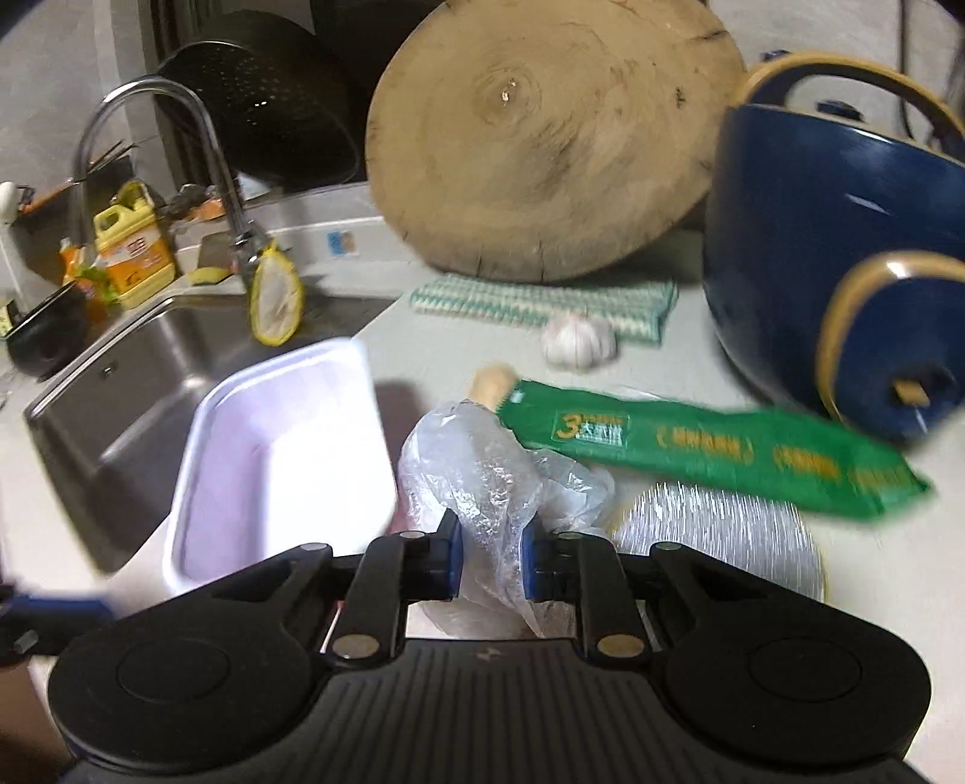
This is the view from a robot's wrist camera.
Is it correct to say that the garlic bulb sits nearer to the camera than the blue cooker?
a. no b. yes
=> a
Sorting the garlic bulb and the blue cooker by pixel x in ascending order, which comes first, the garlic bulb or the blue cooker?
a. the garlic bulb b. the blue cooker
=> a
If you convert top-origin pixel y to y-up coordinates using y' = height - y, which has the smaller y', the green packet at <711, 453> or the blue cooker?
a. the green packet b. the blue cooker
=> a
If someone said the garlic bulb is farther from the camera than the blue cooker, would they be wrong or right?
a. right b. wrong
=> a
